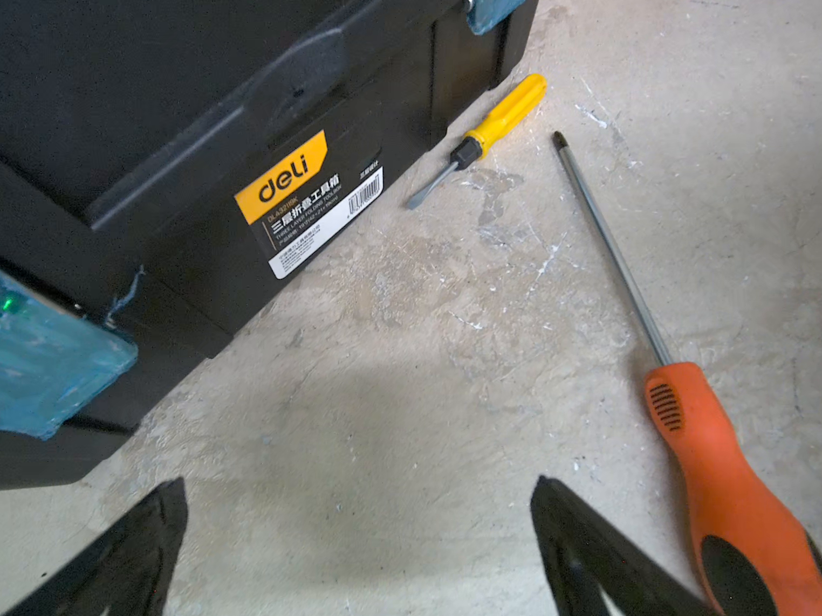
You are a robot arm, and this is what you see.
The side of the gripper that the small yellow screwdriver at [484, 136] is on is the right.
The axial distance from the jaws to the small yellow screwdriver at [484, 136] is 18 cm.
